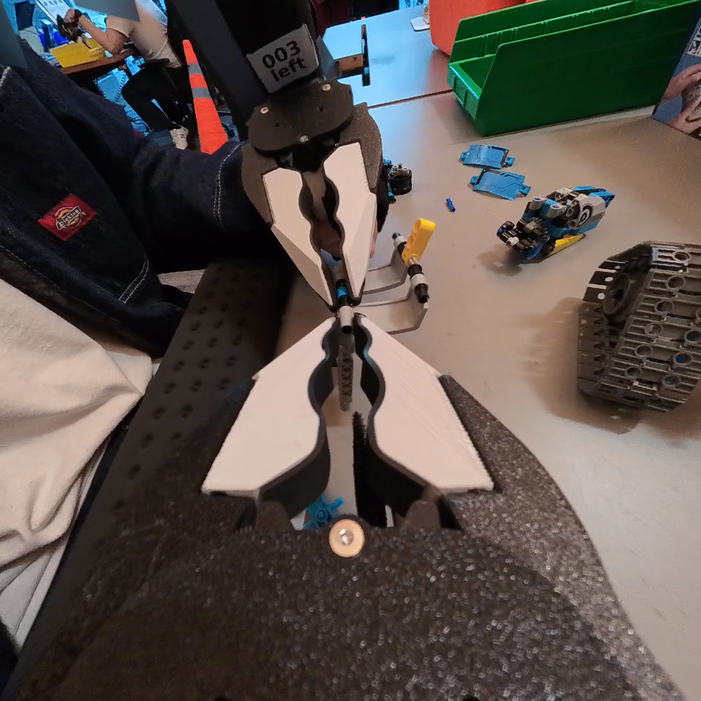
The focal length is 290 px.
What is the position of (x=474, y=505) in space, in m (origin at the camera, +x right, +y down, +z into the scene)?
(0.026, 0.032, 0.060)

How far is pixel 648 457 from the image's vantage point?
0.564ft

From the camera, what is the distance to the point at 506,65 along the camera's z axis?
37.3 centimetres

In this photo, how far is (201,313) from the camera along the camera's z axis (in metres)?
0.282

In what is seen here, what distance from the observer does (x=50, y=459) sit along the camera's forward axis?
237 mm

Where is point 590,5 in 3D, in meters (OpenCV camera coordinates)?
(0.382, -0.550, 0.468)

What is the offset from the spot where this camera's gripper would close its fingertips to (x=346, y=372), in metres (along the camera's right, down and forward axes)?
(-0.001, 0.027, 0.008)

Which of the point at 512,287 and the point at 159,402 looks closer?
the point at 159,402

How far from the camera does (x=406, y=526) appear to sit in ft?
0.186

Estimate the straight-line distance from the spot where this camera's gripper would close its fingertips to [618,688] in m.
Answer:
0.133

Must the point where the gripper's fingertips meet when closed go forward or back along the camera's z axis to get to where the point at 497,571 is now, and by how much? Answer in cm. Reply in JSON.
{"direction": "back", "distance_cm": 10.5}

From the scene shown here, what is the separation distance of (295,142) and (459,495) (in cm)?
21.2

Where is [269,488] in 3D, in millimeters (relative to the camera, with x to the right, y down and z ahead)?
(-17, 30, 64)

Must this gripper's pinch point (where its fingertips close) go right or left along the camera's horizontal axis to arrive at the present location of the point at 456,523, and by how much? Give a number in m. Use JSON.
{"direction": "right", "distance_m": 0.022}

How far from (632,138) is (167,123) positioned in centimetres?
362.5

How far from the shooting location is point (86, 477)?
0.247 m

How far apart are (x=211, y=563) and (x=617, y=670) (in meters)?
0.059

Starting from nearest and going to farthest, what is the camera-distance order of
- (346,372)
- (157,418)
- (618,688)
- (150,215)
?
(618,688) < (346,372) < (157,418) < (150,215)

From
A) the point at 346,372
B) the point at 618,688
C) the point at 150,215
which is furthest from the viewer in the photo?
the point at 150,215

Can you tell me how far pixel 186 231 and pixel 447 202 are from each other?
307mm

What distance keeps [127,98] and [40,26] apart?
138.7cm

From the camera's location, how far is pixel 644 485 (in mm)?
164

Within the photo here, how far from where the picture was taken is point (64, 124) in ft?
0.881

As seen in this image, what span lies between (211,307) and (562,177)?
0.429 metres

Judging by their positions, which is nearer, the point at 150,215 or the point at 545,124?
the point at 150,215

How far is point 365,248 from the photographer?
0.165m
